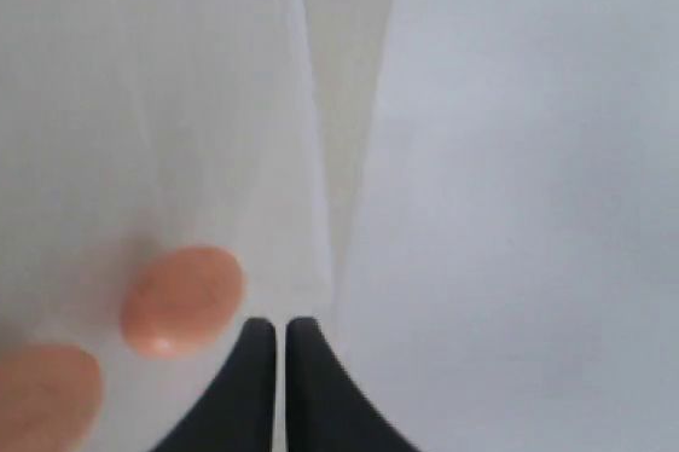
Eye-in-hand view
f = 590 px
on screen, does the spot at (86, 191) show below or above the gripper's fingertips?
Above
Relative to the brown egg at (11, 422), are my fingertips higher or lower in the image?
Higher
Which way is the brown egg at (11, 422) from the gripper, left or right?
Left
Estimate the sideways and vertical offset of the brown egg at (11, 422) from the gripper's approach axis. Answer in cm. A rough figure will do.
8 cm left and 5 cm down
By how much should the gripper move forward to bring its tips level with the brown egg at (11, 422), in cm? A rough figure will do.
4 cm
